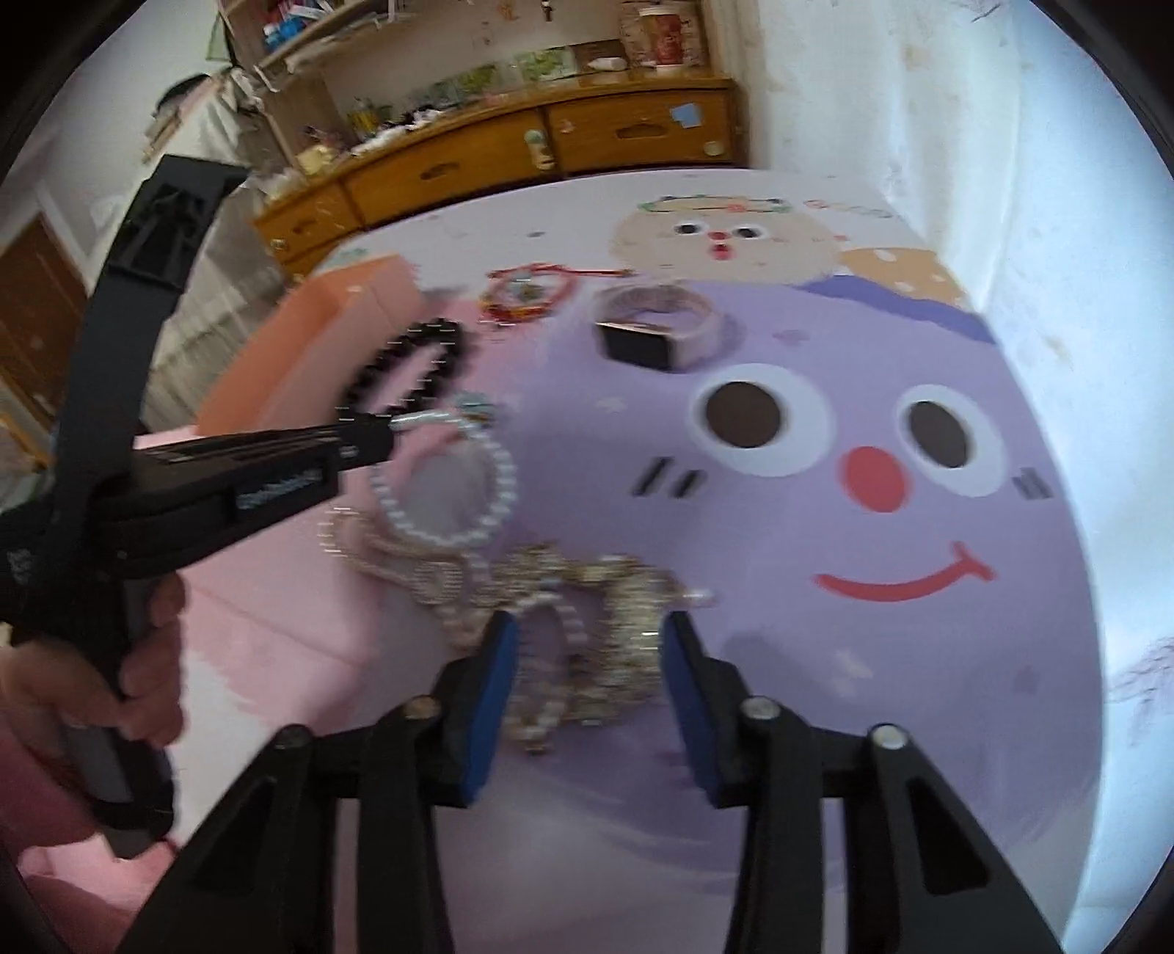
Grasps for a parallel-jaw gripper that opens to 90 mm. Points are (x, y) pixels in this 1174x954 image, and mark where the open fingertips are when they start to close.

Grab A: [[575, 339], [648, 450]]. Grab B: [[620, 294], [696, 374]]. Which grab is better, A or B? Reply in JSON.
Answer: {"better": "B", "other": "slips"}

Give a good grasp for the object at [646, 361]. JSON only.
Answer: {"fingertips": [[591, 307], [734, 341]]}

